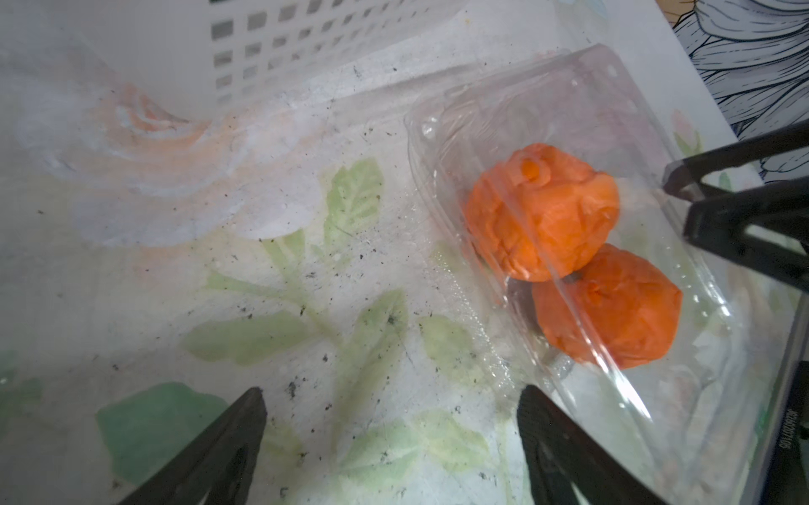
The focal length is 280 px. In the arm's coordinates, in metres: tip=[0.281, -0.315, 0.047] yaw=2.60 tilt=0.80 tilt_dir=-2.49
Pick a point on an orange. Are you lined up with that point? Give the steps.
Orange: at (543, 193)
Where the gripper would land if it went straight down: (367, 384)
Offset right in the image ~ 0.074 m
Offset up in the image ~ 0.081 m
Image right, in the arm's axes = (cos(yaw), sin(yaw)) = (cos(2.60), sin(2.60)) = (-0.857, 0.516)
Image up, in the arm's axes = (-sin(yaw), cos(yaw)) = (-0.516, -0.857)
Move = offset right * image right + offset up * image up = 0.074 * (-0.857, 0.516) + 0.081 * (-0.516, -0.857) = (-0.105, -0.031) m
Goal = tip + move = (0.281, -0.315) + (-0.105, -0.031) = (0.176, -0.346) m
Length of the move = sqrt((-0.105)**2 + (-0.031)**2) = 0.109 m
Lined up (within 0.02 m)? 0.109 >= 0.02, so no
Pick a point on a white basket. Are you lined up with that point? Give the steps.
White basket: at (206, 55)
Where the gripper would land if it went straight down: (367, 384)
Offset right in the image ~ -0.067 m
Offset up in the image ~ 0.100 m
Image right, in the arm's axes = (cos(yaw), sin(yaw)) = (cos(2.60), sin(2.60)) = (-0.857, 0.516)
Image up, in the arm's axes = (-sin(yaw), cos(yaw)) = (-0.516, -0.857)
Move = offset right * image right + offset up * image up = -0.067 * (-0.857, 0.516) + 0.100 * (-0.516, -0.857) = (0.006, -0.120) m
Goal = tip + move = (0.281, -0.315) + (0.006, -0.120) = (0.287, -0.435) m
Length of the move = sqrt(0.006**2 + (-0.120)**2) = 0.120 m
Lined up (within 0.02 m)? 0.120 >= 0.02, so no
